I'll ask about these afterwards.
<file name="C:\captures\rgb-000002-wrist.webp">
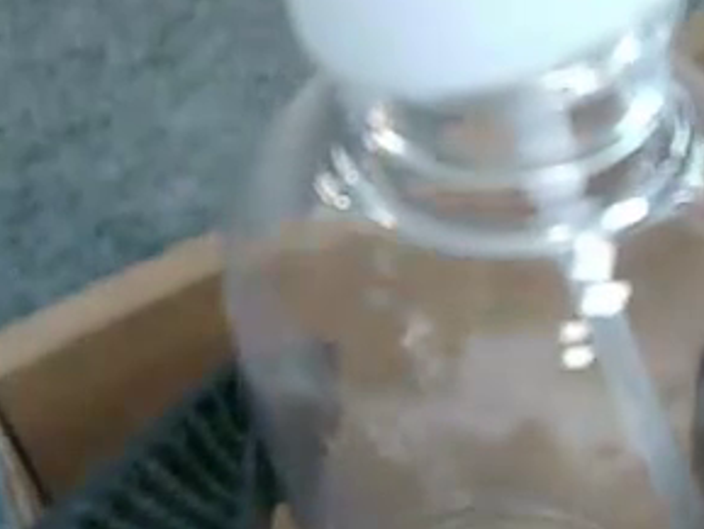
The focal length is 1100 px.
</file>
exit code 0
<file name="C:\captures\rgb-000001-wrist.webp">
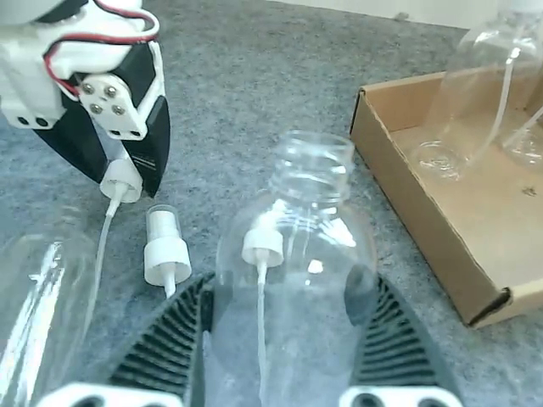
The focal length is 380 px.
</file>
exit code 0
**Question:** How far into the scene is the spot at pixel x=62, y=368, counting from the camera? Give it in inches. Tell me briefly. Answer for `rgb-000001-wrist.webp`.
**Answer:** 6.8 inches, roughly.

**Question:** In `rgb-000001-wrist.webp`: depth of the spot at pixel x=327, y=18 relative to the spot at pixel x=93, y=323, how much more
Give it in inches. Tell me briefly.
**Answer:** Roughly 7.8 inches farther from the camera.

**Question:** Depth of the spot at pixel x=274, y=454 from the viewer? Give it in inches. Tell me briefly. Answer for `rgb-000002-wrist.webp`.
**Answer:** 4.2 inches, roughly.

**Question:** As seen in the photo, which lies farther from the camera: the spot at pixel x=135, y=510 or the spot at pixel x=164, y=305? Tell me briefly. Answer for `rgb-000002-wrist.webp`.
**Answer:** Farther: the spot at pixel x=164, y=305

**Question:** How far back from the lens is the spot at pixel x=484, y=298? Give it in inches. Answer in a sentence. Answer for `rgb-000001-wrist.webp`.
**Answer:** I'd estimate 6.8 inches.

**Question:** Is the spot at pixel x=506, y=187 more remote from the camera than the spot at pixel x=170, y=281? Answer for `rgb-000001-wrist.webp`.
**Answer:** Yes

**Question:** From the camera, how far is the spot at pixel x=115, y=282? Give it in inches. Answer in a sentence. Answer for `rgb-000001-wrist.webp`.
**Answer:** The camera is 7.9 inches from the spot at pixel x=115, y=282.

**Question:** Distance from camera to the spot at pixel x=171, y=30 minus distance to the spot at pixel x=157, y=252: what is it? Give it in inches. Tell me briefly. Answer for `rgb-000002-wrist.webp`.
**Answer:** Roughly 1.2 inches.

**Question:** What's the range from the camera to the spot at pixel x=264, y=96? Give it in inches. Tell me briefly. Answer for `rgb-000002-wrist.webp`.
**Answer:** Approximately 8.1 inches.

